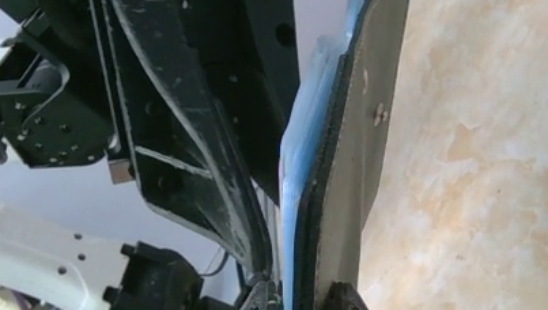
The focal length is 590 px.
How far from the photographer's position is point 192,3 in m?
0.225

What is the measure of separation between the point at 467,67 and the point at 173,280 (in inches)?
12.13

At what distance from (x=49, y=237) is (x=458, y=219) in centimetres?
33.8

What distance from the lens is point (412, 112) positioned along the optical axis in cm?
49.0

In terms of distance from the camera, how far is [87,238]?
52.0 cm

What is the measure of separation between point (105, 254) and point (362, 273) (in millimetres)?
227

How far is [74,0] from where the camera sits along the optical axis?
29.3 cm

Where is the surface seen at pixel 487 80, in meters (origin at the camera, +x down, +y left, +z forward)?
(-0.051, -0.148, 0.401)

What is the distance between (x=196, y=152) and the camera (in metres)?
0.214

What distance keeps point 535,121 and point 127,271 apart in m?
0.356

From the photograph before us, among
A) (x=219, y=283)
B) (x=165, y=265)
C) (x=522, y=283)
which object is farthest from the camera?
(x=219, y=283)

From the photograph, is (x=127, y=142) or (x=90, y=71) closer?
(x=127, y=142)

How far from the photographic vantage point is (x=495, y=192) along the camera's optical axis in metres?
0.335

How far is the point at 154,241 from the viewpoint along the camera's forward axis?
0.876m

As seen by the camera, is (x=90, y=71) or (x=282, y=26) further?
(x=90, y=71)

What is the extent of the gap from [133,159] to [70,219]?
66.7cm

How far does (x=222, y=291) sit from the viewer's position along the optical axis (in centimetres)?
77.5

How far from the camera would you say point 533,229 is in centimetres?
29.1

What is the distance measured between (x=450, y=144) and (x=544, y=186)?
0.372 ft

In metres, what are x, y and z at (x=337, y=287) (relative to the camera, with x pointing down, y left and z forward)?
(0.030, -0.015, 0.131)

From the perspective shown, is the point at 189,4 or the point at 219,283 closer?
the point at 189,4

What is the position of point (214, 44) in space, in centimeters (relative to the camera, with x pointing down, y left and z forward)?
(-4.1, 2.2, 23.0)

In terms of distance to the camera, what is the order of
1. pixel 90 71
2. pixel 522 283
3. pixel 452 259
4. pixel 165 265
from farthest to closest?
pixel 165 265 > pixel 452 259 > pixel 90 71 > pixel 522 283
